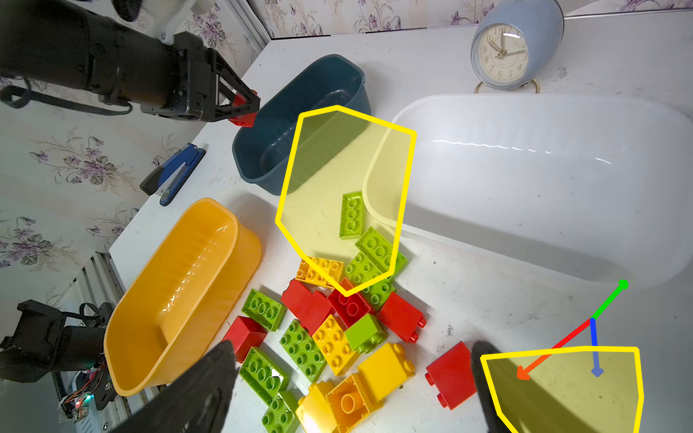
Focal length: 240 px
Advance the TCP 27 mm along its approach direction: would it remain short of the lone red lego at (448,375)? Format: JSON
{"result": true}
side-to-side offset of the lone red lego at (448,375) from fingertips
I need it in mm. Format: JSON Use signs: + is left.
{"left_mm": -82}
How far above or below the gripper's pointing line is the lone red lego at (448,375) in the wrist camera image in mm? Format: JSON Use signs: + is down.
{"down_mm": 113}
